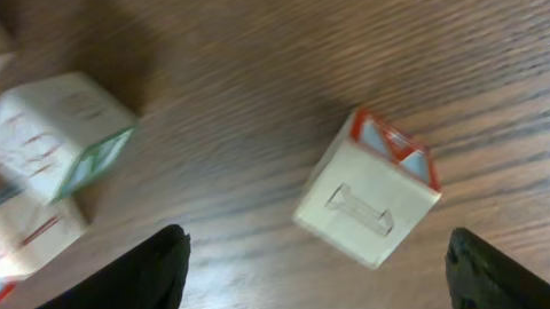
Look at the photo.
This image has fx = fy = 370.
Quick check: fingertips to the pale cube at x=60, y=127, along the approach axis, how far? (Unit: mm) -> ~45 mm
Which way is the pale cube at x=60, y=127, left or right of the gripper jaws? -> left
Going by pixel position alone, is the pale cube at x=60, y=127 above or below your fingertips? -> above
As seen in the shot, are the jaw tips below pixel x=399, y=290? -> no
